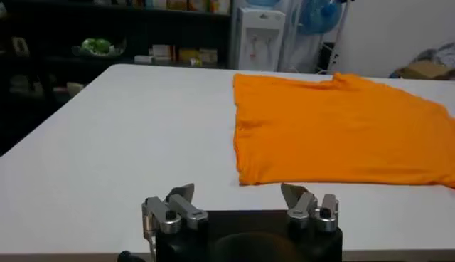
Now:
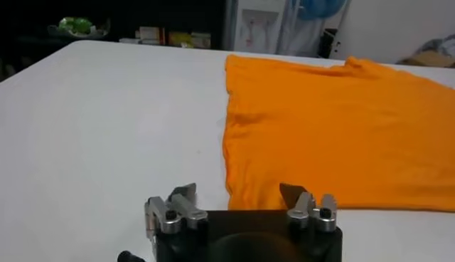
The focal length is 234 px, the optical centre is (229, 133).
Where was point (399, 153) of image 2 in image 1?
[364, 147]
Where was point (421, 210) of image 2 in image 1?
[371, 183]
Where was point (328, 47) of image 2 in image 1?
[327, 59]
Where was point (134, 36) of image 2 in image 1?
[148, 53]
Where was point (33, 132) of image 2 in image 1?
[102, 135]
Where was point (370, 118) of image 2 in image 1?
[346, 123]
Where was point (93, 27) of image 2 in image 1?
[112, 46]
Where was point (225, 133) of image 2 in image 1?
[235, 134]
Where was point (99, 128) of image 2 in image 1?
[146, 132]
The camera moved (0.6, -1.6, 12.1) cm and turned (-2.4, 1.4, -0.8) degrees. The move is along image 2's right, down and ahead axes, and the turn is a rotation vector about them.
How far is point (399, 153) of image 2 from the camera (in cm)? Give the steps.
Match in image 1: (364, 147)
Lens distortion: small
With the camera's turn undone = (364, 147) rotated by (2.4, -1.4, 0.8) degrees = (356, 139)
Parallax in x = 356 - 399 = -43 px
Pixels from centre = 356 - 229 = 127 px
Depth = (focal length * move right - pixels from centre * move ahead) / parallax = (234 * 0.6 - 127 * 12.1) / (-43) = (140.4 - 1536.7) / (-43) = -1396.3 / (-43) = 32.5 cm
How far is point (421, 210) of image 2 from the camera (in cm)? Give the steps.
Match in image 1: (371, 183)
Lens distortion: small
With the camera's turn undone = (371, 183) rotated by (2.4, -1.4, 0.8) degrees = (362, 174)
Parallax in x = 362 - 421 = -59 px
Pixels from centre = 362 - 229 = 133 px
Depth = (focal length * move right - pixels from centre * move ahead) / parallax = (234 * 0.6 - 133 * 12.1) / (-59) = (140.4 - 1609.3) / (-59) = -1468.9 / (-59) = 24.9 cm
